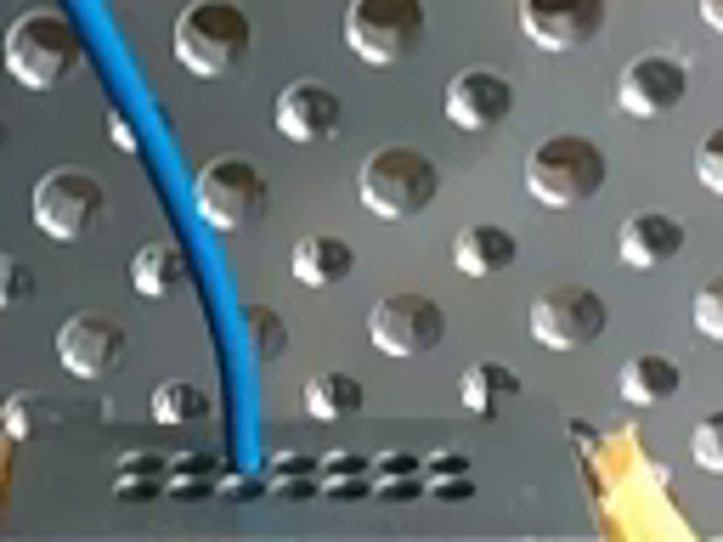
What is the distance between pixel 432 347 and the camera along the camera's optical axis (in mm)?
217

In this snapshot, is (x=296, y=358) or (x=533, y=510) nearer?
(x=533, y=510)

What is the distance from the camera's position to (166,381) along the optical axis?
218 millimetres

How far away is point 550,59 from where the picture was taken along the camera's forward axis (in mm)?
199

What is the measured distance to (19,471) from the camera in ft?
0.402

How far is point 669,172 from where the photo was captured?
0.206 m

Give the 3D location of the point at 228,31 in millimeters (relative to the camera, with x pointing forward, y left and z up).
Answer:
(201, 16, 28)

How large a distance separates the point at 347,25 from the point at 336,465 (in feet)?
0.275

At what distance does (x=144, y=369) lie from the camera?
0.714 feet

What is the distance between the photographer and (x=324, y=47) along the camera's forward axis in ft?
0.647

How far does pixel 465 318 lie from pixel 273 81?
0.131ft

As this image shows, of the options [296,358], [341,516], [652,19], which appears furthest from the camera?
[296,358]

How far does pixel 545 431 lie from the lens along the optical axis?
12.8 centimetres

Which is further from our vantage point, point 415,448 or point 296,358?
point 296,358

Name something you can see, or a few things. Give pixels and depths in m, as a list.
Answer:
- grey connector [279, 533]: 0.114 m

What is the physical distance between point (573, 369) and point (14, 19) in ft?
0.272

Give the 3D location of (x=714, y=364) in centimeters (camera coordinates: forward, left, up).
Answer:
(21.8, -4.5, -1.2)
